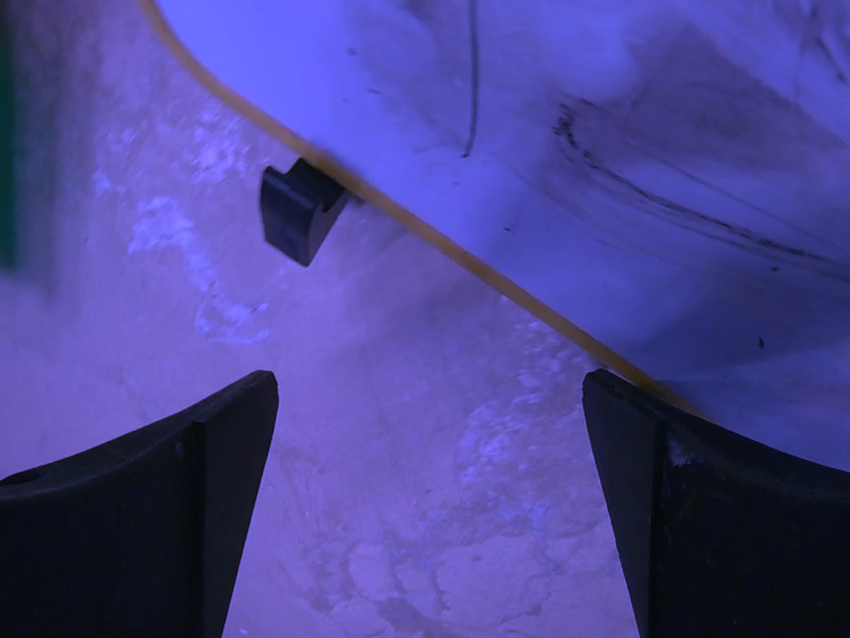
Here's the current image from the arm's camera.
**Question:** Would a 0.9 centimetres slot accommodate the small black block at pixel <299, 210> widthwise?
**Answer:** No

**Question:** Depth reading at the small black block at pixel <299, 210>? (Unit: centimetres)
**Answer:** 13.2 centimetres

